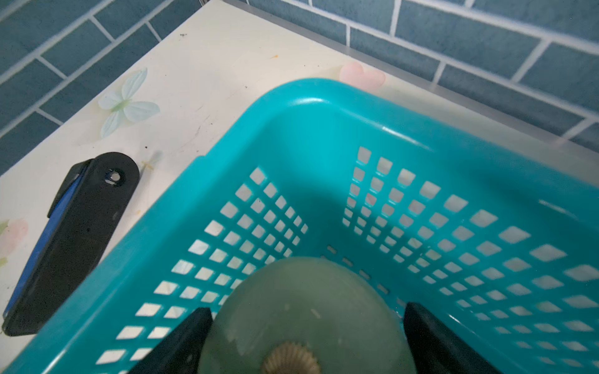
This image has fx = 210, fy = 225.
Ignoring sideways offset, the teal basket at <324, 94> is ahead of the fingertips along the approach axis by 1.8 inches.
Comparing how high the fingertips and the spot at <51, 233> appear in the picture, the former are lower.
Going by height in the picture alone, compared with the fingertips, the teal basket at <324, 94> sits higher.
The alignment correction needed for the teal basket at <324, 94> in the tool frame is 0.2 inches right and 3.2 inches up.
